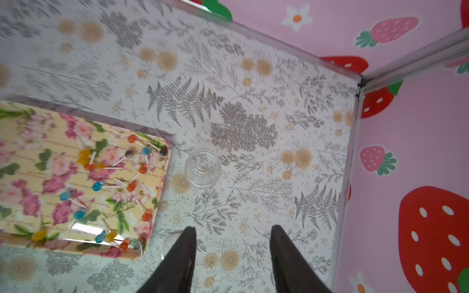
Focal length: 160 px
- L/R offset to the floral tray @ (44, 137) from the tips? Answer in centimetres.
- Left 34.0 cm.
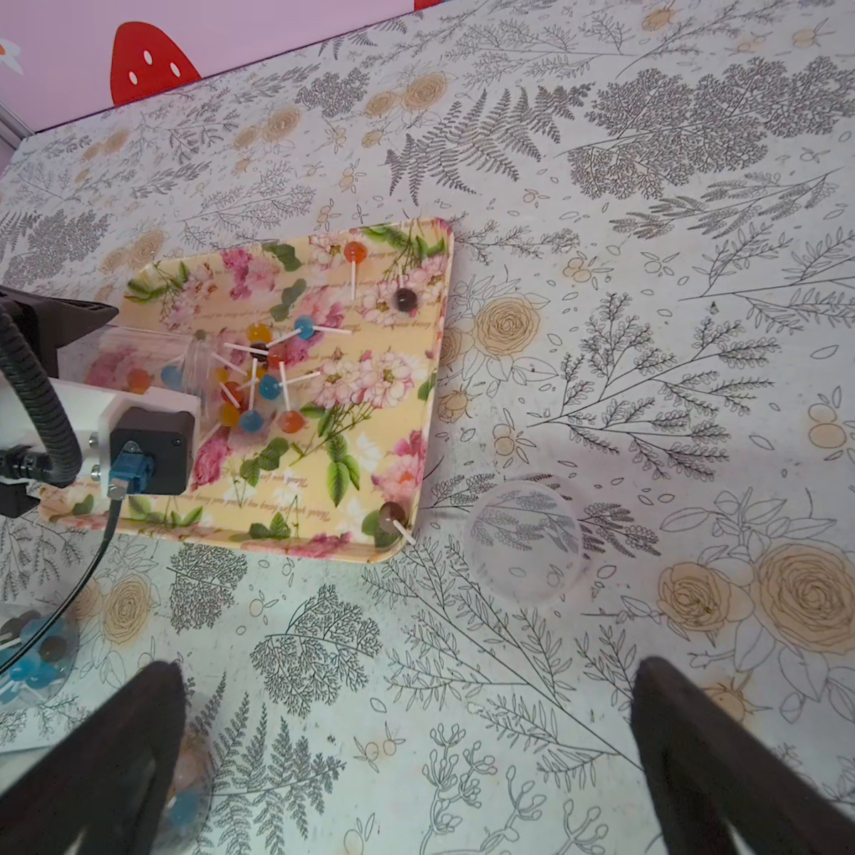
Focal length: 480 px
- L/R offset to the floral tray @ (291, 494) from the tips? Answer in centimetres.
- Left 7.1 cm.
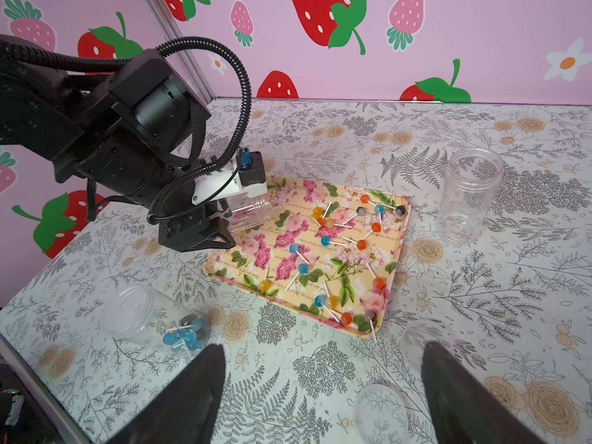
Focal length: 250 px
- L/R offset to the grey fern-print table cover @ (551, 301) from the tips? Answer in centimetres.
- Right 26.0 cm.
